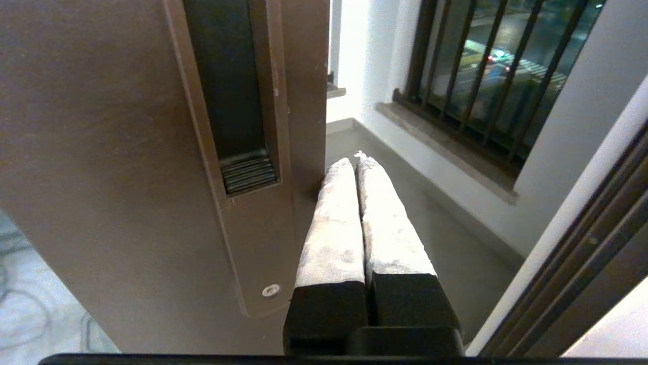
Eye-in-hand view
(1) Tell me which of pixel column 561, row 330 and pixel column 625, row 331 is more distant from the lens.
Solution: Pixel column 561, row 330.
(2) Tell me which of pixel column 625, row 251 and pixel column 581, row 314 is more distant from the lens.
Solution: Pixel column 581, row 314.
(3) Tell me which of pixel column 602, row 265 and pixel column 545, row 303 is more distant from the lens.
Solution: Pixel column 545, row 303.
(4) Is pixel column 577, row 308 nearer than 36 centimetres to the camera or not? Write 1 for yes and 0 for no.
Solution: 0
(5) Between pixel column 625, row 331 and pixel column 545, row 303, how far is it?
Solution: 12.5 centimetres.
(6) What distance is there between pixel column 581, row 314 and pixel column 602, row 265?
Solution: 15.4 centimetres.
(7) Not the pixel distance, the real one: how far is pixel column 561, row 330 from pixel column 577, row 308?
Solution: 9.1 centimetres.
